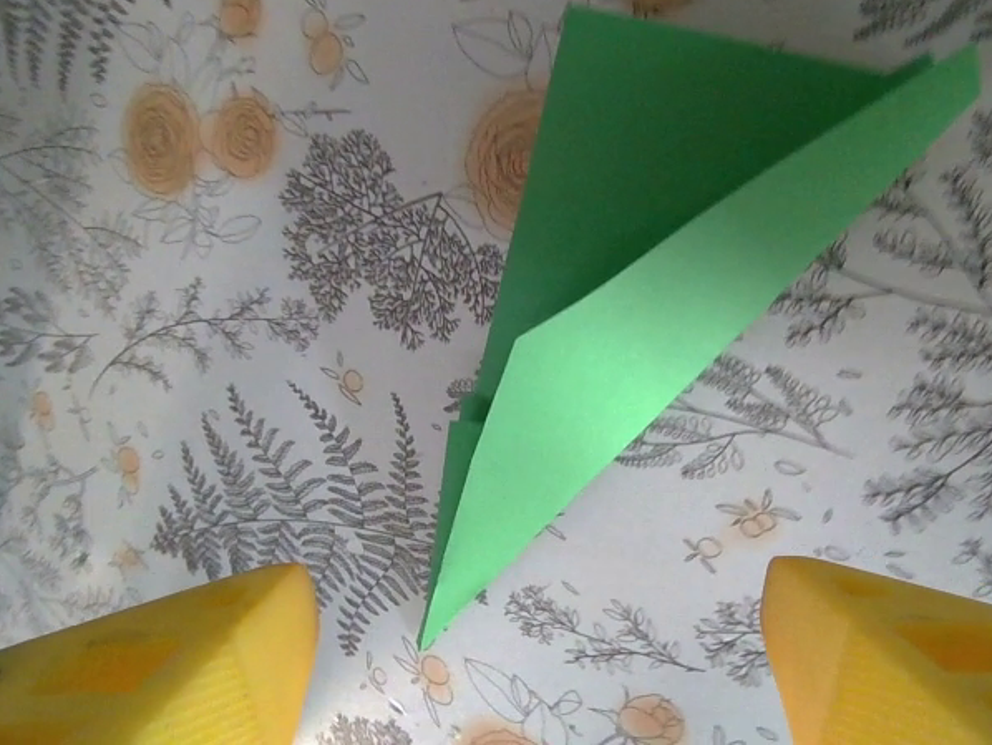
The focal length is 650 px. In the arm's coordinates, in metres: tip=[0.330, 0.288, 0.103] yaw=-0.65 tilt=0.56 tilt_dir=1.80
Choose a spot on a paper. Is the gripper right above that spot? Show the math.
Paper: pixel (647, 143)
Spot straight below the gripper: (678, 449)
Error right in the image ≈ -0.004 m
Error up in the image ≈ 0.076 m
Image right, in the arm's axes = (cos(yaw), sin(yaw)) = (cos(-0.65), sin(-0.65)) = (0.796, -0.605)
Image up, in the arm's axes = (-sin(yaw), cos(yaw)) = (0.605, 0.796)
Move = error right × image right + error up × image up = -0.004 × (0.796, -0.605) + 0.076 × (0.605, 0.796) = (0.043, 0.063) m
Target = tip + move = (0.330, 0.288) + (0.043, 0.063) = (0.373, 0.351) m
Distance to move = √(0.043² + 0.063²) = 0.076 m
Lined up (within 0.02 m)? 0.076 ≥ 0.02, so no
